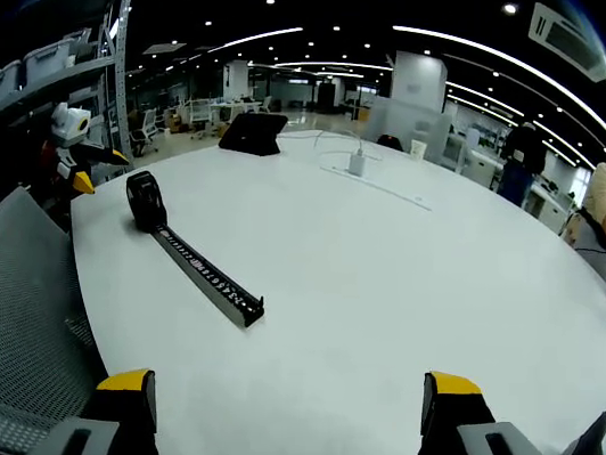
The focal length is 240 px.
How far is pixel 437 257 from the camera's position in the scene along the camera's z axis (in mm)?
318

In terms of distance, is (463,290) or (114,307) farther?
(463,290)

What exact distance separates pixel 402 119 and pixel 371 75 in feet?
16.111

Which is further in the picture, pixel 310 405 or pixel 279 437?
pixel 310 405

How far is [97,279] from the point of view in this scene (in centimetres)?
21.9

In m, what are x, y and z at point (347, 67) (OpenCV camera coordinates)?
(1.136, -3.928, 4.911)

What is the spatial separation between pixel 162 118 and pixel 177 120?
1.435ft

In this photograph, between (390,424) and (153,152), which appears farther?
(153,152)

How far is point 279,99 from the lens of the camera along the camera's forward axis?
17.119 ft

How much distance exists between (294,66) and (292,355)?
21.052ft

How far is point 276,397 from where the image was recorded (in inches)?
5.79

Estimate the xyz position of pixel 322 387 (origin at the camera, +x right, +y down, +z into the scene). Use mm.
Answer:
(17, 123, 158)

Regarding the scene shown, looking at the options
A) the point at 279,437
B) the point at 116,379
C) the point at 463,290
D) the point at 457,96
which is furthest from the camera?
the point at 457,96

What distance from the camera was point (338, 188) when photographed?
47.7 centimetres

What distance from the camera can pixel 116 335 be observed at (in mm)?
164

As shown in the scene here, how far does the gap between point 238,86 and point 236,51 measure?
1.002m

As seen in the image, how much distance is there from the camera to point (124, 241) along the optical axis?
0.289 m

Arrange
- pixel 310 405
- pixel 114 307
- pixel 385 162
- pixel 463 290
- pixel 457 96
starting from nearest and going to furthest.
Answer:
1. pixel 310 405
2. pixel 114 307
3. pixel 463 290
4. pixel 385 162
5. pixel 457 96

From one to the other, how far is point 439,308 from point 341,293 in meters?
0.119

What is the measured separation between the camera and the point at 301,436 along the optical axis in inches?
4.80

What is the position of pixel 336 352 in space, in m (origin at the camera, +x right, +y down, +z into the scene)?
(0.030, 0.106, 0.185)

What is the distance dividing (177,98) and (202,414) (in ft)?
20.459

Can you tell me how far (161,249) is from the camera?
0.923 feet
